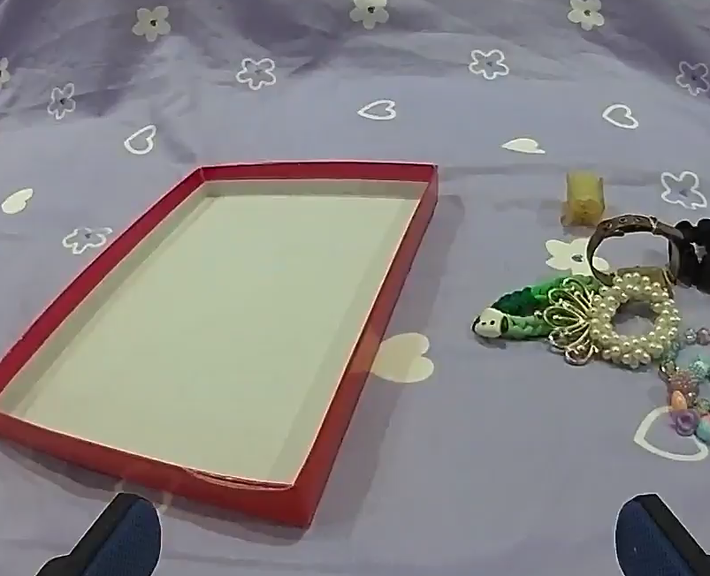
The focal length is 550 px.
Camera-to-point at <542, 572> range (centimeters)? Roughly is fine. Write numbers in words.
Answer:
Sixteen centimetres
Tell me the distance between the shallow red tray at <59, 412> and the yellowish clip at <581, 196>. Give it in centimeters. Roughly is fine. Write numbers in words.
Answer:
Thirty-five centimetres
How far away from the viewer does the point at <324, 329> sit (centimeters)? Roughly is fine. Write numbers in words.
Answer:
Thirty centimetres
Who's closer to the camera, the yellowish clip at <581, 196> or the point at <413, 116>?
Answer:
The yellowish clip at <581, 196>
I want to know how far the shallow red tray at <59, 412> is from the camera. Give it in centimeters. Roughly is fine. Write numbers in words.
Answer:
Twenty-seven centimetres
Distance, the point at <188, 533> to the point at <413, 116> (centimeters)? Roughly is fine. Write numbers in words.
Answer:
Forty-one centimetres
